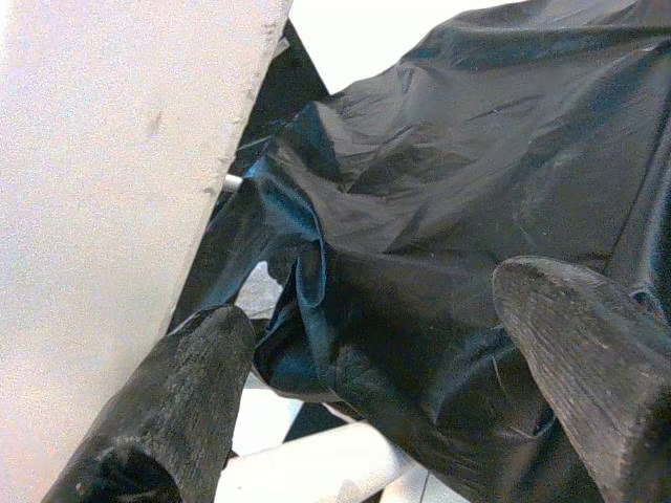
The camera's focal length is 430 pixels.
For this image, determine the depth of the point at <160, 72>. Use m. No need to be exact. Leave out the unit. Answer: 0.09
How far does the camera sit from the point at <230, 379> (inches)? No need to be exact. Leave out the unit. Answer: 3
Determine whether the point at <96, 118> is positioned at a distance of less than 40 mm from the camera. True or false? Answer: false
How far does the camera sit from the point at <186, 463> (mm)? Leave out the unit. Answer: 61
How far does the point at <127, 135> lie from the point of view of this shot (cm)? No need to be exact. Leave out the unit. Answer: 9
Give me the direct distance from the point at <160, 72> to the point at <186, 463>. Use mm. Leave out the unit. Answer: 80
